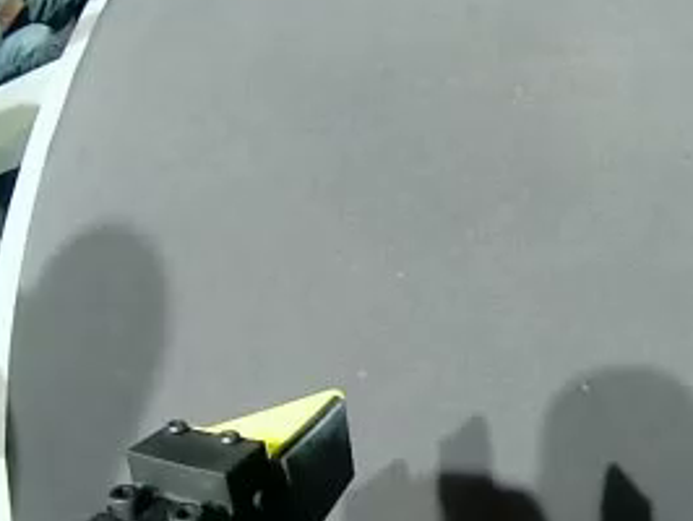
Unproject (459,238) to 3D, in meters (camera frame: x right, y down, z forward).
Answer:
(0.055, -0.011, 0.262)

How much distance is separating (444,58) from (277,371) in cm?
20.0

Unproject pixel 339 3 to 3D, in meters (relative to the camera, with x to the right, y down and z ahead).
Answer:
(-0.014, -0.174, 0.357)

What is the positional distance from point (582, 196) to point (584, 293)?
51 mm

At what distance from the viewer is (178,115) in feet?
1.167

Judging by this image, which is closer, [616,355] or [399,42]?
[616,355]

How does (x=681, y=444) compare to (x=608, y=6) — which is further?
(x=608, y=6)

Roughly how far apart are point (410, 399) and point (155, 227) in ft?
0.603

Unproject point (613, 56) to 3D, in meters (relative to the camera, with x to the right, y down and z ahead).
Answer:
(0.151, -0.120, 0.278)

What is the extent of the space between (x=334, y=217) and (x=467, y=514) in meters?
0.158

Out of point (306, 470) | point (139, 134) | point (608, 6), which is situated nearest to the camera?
point (306, 470)

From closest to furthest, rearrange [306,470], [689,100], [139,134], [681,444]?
[306,470]
[681,444]
[689,100]
[139,134]

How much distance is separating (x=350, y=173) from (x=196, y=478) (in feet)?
0.763

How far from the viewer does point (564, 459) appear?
0.684 ft

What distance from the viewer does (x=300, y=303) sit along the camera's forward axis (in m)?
0.274

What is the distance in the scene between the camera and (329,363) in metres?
0.257

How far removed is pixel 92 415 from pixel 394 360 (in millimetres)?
183

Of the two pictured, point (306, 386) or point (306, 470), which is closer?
point (306, 470)

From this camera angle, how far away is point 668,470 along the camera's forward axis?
19.2 cm

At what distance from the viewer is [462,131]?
28.5cm

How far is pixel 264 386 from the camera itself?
26.3cm

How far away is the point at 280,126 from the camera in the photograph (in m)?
0.324

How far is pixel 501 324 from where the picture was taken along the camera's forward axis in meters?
0.240
